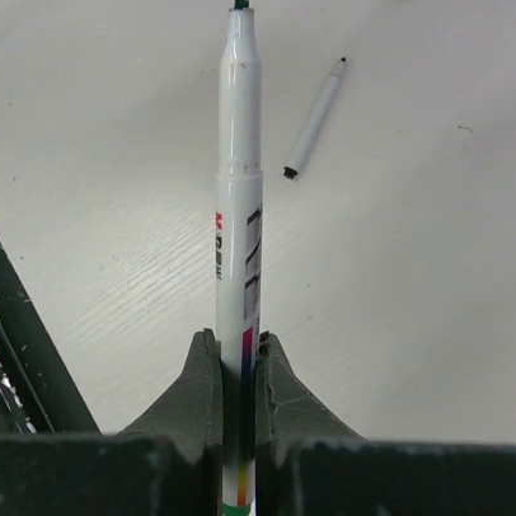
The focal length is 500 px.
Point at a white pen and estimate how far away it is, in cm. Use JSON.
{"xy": [329, 90], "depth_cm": 31.9}
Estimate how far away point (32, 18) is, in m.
0.374
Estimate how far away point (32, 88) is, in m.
0.369
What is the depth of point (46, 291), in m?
0.352
